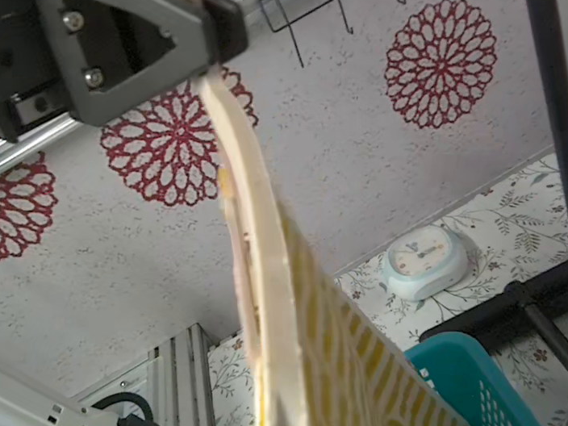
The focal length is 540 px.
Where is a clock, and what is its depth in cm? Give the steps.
Pixel: (427, 265)
Edge pixels: (384, 282), (464, 242)
Size in the image = √((464 - 384)² + (282 - 242)²) = 89 px
Real size ≈ 11.1 cm
Depth = focal length · real size / size in the image = 540 · 11.1 / 89 = 67.3 cm
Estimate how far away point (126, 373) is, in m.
0.87
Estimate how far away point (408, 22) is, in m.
0.73
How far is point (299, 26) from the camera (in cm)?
69.7
